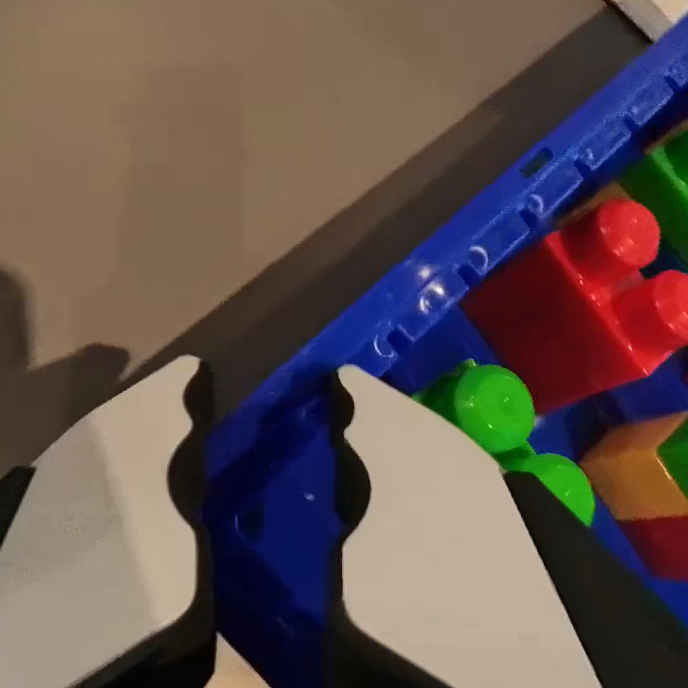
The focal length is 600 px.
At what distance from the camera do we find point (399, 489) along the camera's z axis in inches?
3.51

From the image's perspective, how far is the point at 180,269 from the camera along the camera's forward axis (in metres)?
0.242

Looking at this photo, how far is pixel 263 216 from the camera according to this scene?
26.6cm

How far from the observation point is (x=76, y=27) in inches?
10.15

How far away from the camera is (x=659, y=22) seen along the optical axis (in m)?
0.425

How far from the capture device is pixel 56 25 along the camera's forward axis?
25.4cm

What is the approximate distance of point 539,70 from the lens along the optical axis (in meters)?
0.372

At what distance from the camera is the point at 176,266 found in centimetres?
24.2
